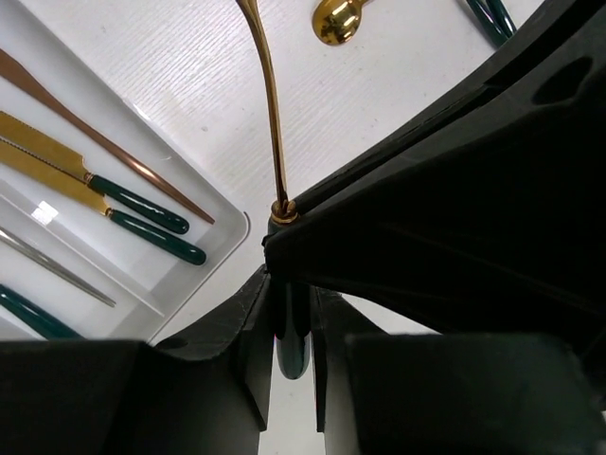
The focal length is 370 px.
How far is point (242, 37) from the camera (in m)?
0.317
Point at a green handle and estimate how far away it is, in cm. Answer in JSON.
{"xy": [163, 217], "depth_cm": 30.2}
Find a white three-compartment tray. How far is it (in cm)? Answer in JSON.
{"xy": [150, 283], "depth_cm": 31.3}
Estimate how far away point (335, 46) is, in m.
0.350
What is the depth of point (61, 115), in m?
0.272
